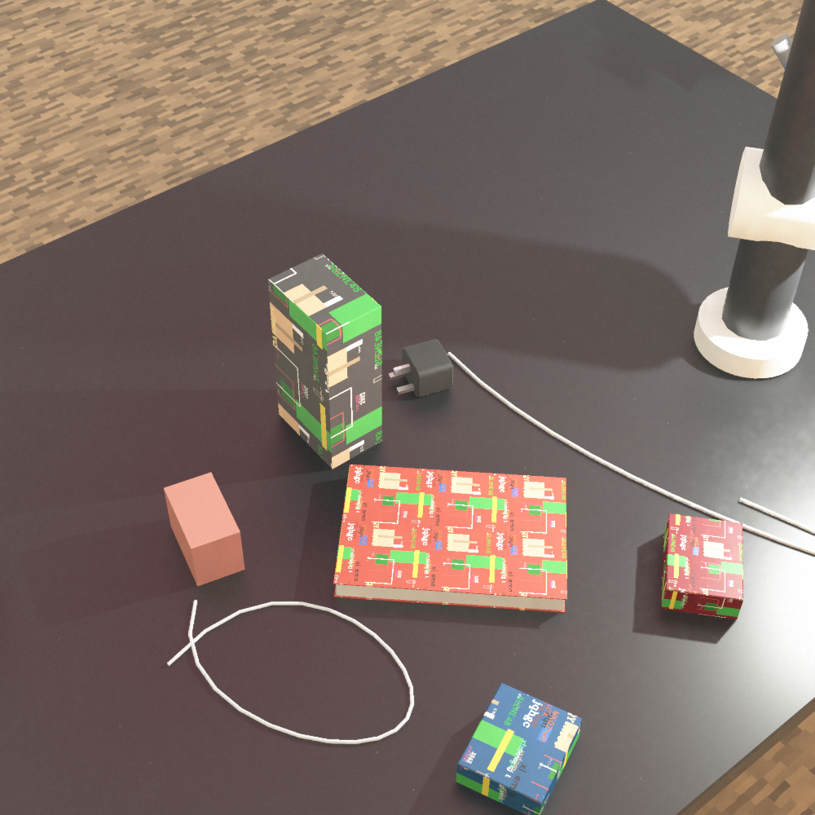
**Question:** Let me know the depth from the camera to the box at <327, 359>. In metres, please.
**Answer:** 1.19

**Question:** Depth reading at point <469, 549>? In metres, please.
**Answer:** 1.21

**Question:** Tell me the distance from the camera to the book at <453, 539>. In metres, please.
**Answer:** 1.21

